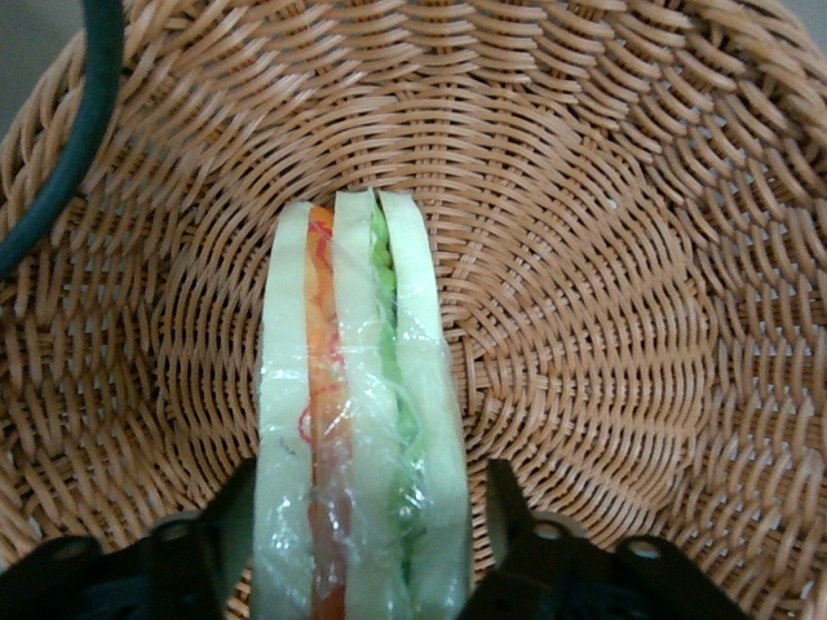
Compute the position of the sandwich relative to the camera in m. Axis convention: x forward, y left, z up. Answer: [0.119, 0.015, -0.026]
